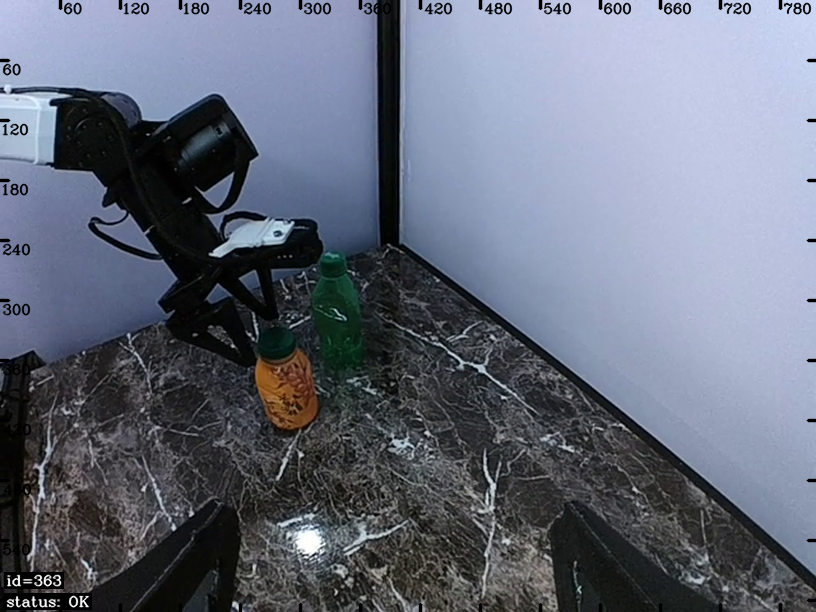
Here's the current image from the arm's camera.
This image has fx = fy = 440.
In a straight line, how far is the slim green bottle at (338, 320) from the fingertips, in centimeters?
about 42.9 cm
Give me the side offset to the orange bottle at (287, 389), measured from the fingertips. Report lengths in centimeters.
left by 11.6 cm
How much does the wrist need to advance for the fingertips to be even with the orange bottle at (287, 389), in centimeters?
about 30.3 cm
